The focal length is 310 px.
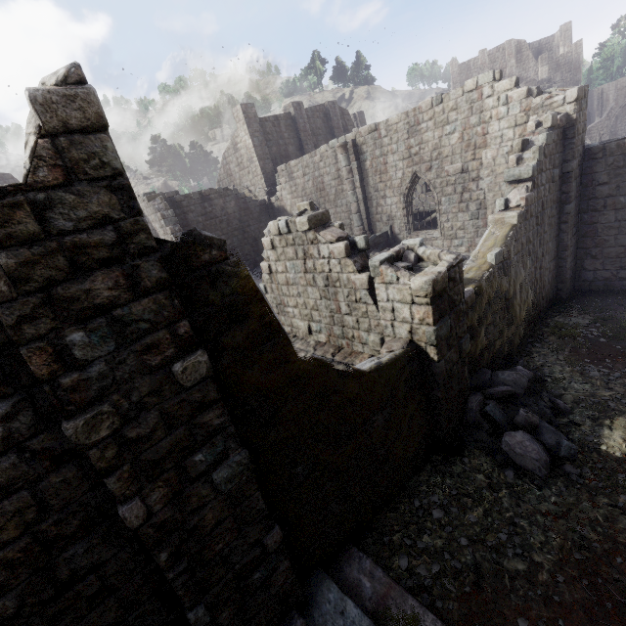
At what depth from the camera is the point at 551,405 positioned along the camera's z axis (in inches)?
312

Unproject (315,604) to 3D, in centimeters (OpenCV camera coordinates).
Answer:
(4, 465, 499)

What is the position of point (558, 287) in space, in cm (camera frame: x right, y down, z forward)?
(1003, -106, 1277)

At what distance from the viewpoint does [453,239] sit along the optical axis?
15461 millimetres

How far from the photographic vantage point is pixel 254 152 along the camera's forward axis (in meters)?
24.4

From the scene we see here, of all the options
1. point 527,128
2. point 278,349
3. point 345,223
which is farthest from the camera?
point 345,223

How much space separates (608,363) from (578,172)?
281 inches

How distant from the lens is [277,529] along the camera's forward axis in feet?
14.4

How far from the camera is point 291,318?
36.3ft

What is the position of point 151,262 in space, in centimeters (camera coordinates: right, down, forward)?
(-158, -49, 305)

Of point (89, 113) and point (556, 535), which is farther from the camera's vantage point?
point (556, 535)

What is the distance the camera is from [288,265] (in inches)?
387

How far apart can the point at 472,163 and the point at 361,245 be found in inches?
366

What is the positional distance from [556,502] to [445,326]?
3.78 meters

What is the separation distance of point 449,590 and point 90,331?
6422 millimetres

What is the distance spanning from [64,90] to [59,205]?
2.99 feet

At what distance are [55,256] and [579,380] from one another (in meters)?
11.5

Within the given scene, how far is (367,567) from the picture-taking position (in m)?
5.52

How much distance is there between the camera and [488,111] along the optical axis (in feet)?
40.5

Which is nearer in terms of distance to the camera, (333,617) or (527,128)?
(333,617)

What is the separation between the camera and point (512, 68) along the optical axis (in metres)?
57.8

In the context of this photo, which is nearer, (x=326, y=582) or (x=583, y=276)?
(x=326, y=582)

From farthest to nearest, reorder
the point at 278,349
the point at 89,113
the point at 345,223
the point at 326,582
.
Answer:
the point at 345,223 → the point at 326,582 → the point at 278,349 → the point at 89,113
